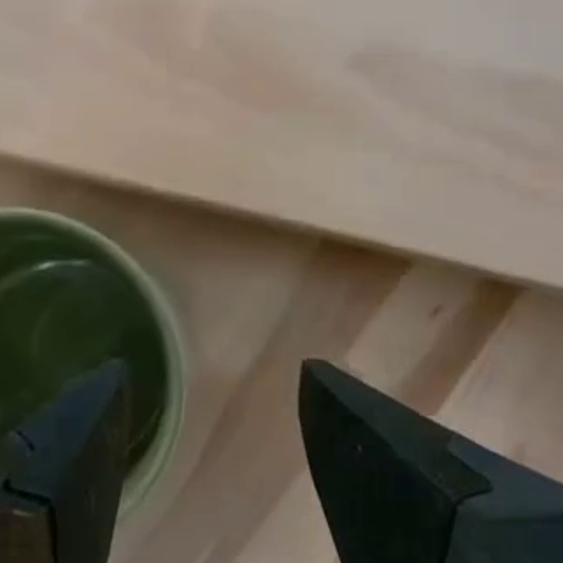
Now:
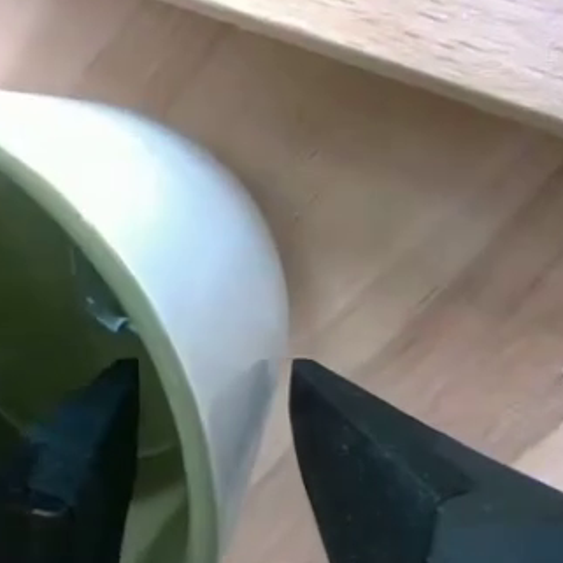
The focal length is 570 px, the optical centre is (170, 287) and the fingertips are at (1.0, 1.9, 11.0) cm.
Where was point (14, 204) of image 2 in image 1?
[16, 293]
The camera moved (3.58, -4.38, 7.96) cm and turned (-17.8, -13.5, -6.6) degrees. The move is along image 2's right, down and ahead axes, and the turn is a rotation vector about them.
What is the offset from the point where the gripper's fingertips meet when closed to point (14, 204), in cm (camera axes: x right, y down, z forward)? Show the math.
Same point in image 1: (16, 293)
Lens distortion: small
With the camera's turn undone = (16, 293) rotated by (17.8, 13.5, 6.6) degrees = (161, 103)
Disparity in x = 161 - 14 = 147 px
Pixels from centre = 161 - 170 = -9 px
Depth = (focal length · move right - pixels from centre · move ahead) / disparity = (570 · 3.58 - (-9) · 7.96) / 147 = (2040.6 - (-71.64)) / 147 = 2112.24 / 147 = 14.4 cm
Right of the camera = (x - centre x) · depth / focal length = (14 - 170) · 14.4 / 570 = -3.9 cm
Down from the camera = (y - centre y) · depth / focal length = (204 - 287) · 14.4 / 570 = -2.1 cm
Offset = (right, down, depth) - fingertips = (-3.9, -2.1, 14.4) - (1.0, 1.9, 11.0) = (-4.9, -4.0, 3.4) cm
Between the fingers? no
